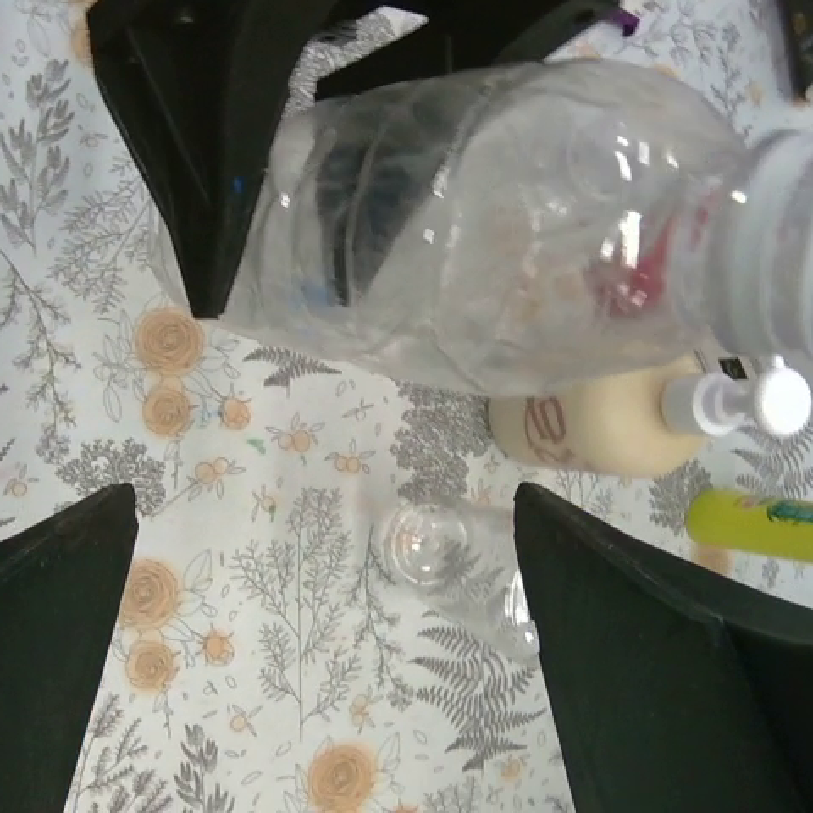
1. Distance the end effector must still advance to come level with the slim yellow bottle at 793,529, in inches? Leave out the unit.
5.2
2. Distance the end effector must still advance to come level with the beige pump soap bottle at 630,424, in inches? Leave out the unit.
5.1
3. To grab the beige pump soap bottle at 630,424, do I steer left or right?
right
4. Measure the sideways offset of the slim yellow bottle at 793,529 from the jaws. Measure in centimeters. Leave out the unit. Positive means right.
29.6
